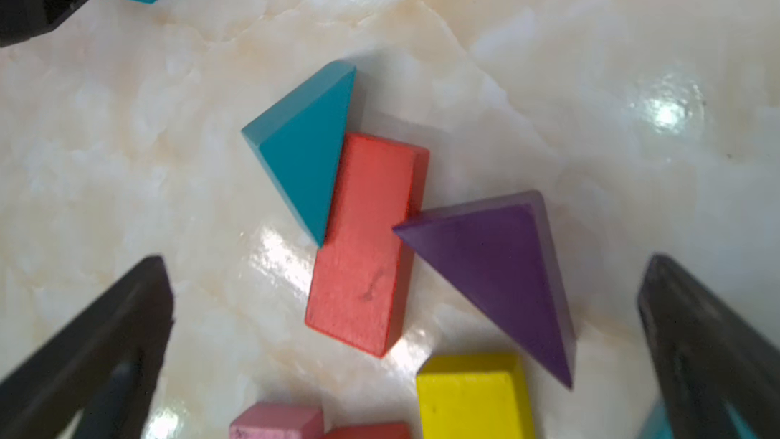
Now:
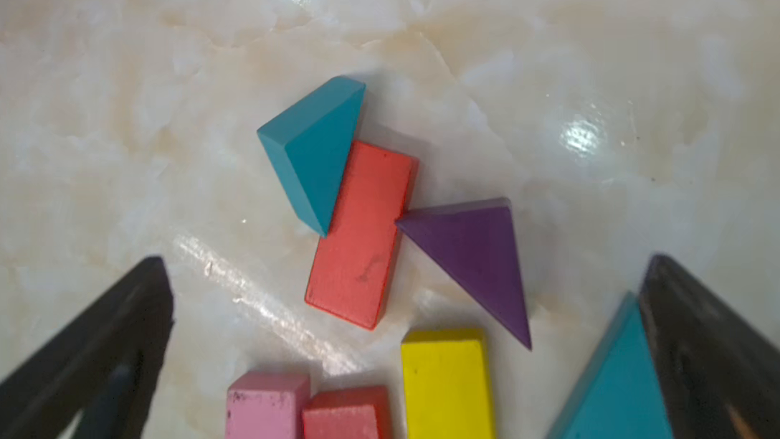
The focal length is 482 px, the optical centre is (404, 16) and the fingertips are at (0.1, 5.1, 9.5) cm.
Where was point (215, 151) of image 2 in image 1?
[212, 156]
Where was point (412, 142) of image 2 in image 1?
[420, 130]
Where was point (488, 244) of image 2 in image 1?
[507, 251]
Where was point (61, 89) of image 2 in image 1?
[65, 102]
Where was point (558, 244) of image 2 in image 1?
[607, 246]
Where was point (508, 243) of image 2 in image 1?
[532, 249]
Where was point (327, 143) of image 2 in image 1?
[312, 140]
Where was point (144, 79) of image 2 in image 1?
[140, 85]
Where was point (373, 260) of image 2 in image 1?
[377, 274]
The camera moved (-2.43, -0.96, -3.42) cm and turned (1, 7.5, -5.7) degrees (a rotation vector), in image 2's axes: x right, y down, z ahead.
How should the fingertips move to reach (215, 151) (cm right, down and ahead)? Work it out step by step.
In image 1: (212, 156)
Lens distortion: small
With the camera's turn undone = (212, 156) rotated by (-1, -7.5, 5.7) degrees = (118, 150)
Disparity in x = 118 − 215 = -97 px
Pixels from centre = 118 − 404 = -286 px
Depth = (focal length × move right − pixels from centre × move ahead) / disparity = (482 × (-2.43) − (-286) × (-3.42)) / (-97) = (-1171.26 − 978.12) / (-97) = -2149.38 / (-97) = 22.2 cm
Right of the camera ≈ -8.7 cm
Down from the camera ≈ 5.8 cm
From the fingertips = (right, down, depth) − fingertips = (-8.7, 5.8, 22.2) − (0.1, 5.1, 9.5) = (-8.8, 0.7, 12.7) cm
Would closing now pinch that exact spot? no
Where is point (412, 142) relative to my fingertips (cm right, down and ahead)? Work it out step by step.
In image 1: (420, 130)
Lens distortion: small
With the camera's turn undone = (420, 130) rotated by (-1, -7.5, 5.7) degrees = (345, 137)
Disparity in x = 345 − 412 = -67 px
Pixels from centre = 345 − 404 = -59 px
Depth = (focal length × move right − pixels from centre × move ahead) / disparity = (482 × (-2.43) − (-59) × (-3.42)) / (-67) = (-1171.26 − 201.78) / (-67) = -1373.04 / (-67) = 20.5 cm
Right of the camera ≈ 0.4 cm
Down from the camera ≈ 5.0 cm
From the fingertips = (right, down, depth) − fingertips = (0.4, 5.0, 20.5) − (0.1, 5.1, 9.5) = (0.3, -0.1, 11.0) cm
Would closing now pinch that exact spot? no
